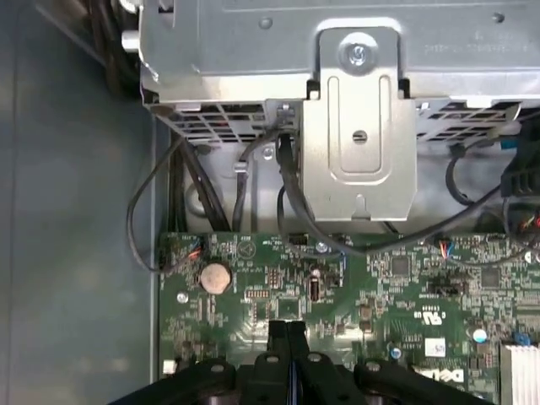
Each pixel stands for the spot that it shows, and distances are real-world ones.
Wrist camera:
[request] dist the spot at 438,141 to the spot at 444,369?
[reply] 15.2 cm
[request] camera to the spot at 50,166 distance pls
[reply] 12.4 cm
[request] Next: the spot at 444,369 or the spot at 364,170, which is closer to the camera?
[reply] The spot at 364,170
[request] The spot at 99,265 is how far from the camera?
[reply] 15.9 cm
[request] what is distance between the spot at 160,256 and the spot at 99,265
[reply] 6.6 cm
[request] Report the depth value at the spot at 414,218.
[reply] 23.4 cm
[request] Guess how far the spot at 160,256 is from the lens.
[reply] 22.4 cm
